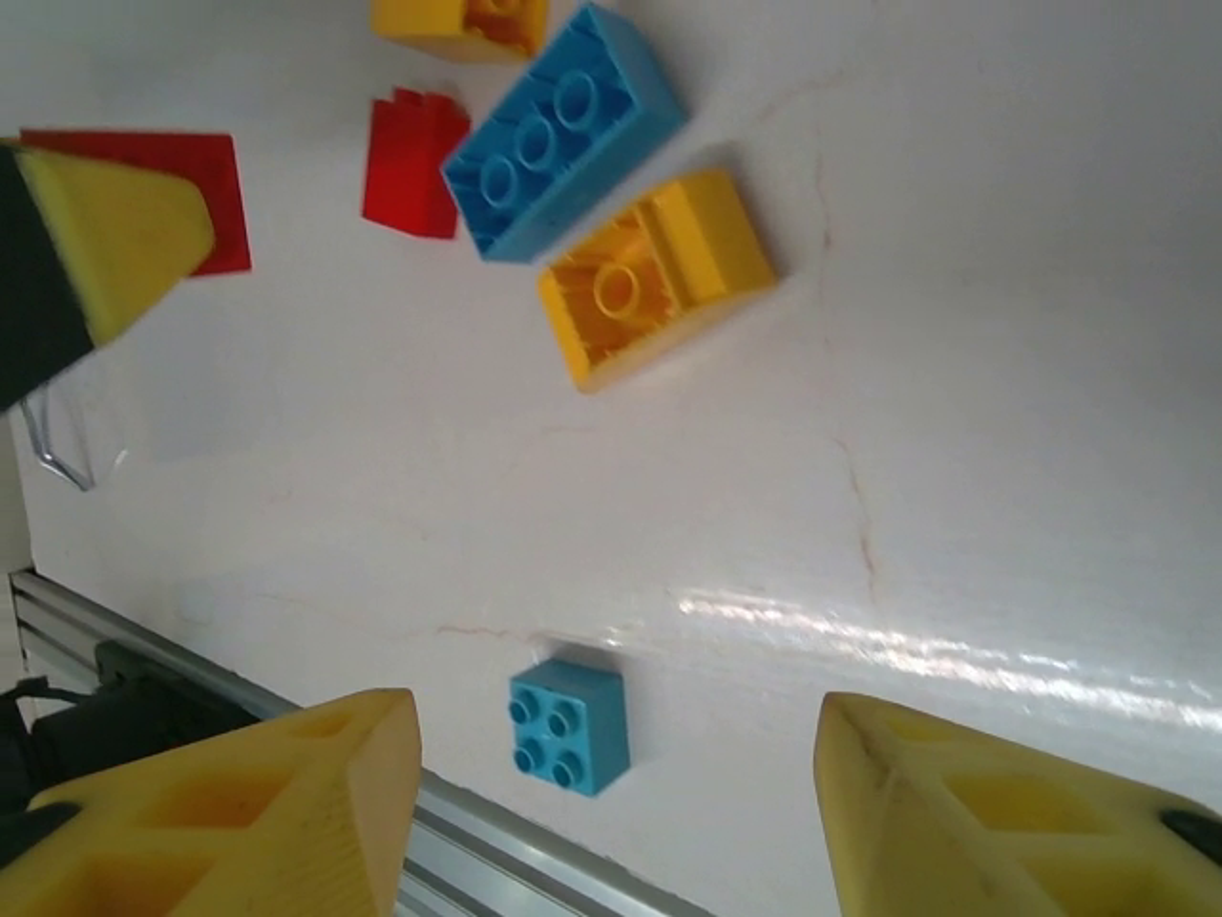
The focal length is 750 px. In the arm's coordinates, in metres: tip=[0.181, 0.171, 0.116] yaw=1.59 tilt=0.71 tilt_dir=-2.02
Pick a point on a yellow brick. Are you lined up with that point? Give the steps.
Yellow brick: at (676, 262)
Where the gripper would land if it went straight down: (886, 544)
Gap right in the picture ≈ -0.046 m
Gap up in the picture ≈ 0.065 m
Picture right, in the arm's axes = (cos(yaw), sin(yaw)) = (cos(1.59), sin(1.59)) = (-0.019, 1.000)
Picture up, in the arm's axes = (-sin(yaw), cos(yaw)) = (-1.000, -0.019)
Move = gap right × picture right + gap up × picture up = -0.046 × (-0.019, 1.000) + 0.065 × (-1.000, -0.019) = (-0.064, -0.047) m
Goal = tip + move = (0.181, 0.171) + (-0.064, -0.047) = (0.117, 0.124) m
Distance to move = √((-0.064)² + (-0.047)²) = 0.079 m
Lined up (within 0.02 m)? 0.079 ≥ 0.02, so no
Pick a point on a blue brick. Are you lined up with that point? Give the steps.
Blue brick: at (592, 106)
Where the gripper would land if it went straight down: (886, 544)
Gap right in the picture ≈ -0.068 m
Gap up in the picture ≈ 0.102 m
Picture right, in the arm's axes = (cos(yaw), sin(yaw)) = (cos(1.59), sin(1.59)) = (-0.019, 1.000)
Picture up, in the arm's axes = (-sin(yaw), cos(yaw)) = (-1.000, -0.019)
Move = gap right × picture right + gap up × picture up = -0.068 × (-0.019, 1.000) + 0.102 × (-1.000, -0.019) = (-0.101, -0.070) m
Goal = tip + move = (0.181, 0.171) + (-0.101, -0.070) = (0.080, 0.101) m
Distance to move = √((-0.101)² + (-0.070)²) = 0.123 m
Lined up (within 0.02 m)? 0.123 ≥ 0.02, so no
